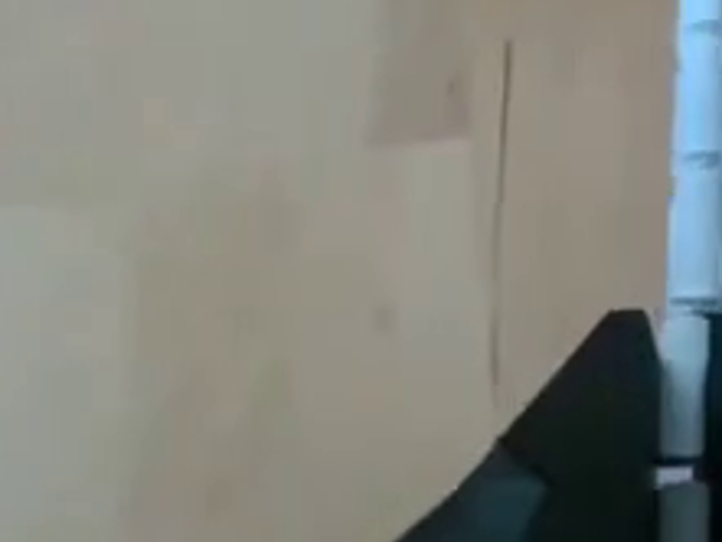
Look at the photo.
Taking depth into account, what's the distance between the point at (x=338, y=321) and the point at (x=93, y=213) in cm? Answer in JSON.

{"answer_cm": 3.9}

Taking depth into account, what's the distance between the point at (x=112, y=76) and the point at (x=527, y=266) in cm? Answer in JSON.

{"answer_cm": 6.8}

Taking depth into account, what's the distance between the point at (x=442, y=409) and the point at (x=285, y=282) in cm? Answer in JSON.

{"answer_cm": 2.8}

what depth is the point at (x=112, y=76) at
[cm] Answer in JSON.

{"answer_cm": 16.5}

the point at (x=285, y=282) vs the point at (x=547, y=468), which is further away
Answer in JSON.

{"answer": "point at (x=285, y=282)"}

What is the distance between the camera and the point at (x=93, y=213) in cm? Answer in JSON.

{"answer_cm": 15.9}

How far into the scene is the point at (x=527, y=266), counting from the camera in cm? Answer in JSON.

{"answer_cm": 14.8}

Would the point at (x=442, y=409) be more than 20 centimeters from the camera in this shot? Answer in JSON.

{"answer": false}

